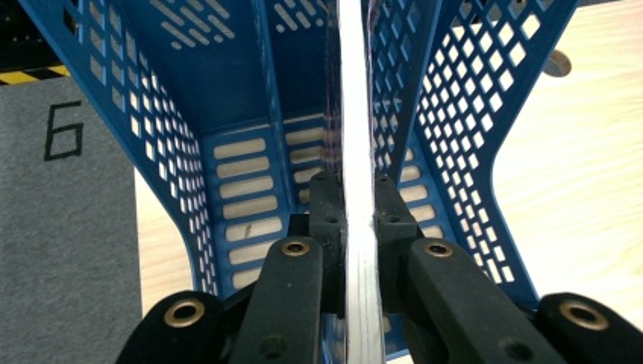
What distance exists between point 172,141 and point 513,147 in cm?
37.5

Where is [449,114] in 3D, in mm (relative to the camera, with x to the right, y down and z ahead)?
(124, -65, 316)

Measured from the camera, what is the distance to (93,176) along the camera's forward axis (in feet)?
3.300

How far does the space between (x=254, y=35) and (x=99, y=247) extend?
36.81 inches

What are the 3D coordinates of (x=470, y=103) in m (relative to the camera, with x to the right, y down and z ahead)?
(0.128, -0.067, 0.280)

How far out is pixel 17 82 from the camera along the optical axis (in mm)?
1121

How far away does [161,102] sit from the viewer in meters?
0.249

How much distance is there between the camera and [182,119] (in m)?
0.306

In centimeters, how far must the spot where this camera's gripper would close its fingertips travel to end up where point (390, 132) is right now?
15.1

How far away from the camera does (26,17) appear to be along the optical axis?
113.7 cm

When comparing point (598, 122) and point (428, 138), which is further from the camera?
point (598, 122)

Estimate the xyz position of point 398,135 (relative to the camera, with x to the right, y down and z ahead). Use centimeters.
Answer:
(5.5, -3.3, 23.7)

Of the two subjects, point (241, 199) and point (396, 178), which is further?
point (241, 199)

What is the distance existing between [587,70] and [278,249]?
1.809 feet

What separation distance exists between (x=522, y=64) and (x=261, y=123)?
0.865 feet

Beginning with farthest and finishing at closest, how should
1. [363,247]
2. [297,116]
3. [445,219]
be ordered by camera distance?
[297,116], [445,219], [363,247]

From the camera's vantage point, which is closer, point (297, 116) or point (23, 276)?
point (297, 116)

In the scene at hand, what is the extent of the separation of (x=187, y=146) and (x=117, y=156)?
899 mm

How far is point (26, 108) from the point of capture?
3.556 ft

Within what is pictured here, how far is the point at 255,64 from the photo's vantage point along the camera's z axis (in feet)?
0.972

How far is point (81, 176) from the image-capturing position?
1.005m

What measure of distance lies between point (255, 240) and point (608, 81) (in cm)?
50.6

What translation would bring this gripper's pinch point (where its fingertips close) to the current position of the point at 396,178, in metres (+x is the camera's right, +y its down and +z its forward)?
(0.049, -0.011, 0.145)

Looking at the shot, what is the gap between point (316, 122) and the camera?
1.289ft

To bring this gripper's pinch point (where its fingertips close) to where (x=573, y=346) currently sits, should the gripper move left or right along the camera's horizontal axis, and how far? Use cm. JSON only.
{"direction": "right", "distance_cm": 3.0}

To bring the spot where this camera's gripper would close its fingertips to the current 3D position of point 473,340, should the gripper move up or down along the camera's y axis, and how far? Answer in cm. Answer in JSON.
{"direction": "down", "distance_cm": 1.7}

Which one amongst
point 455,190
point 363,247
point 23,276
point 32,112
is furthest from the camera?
point 32,112
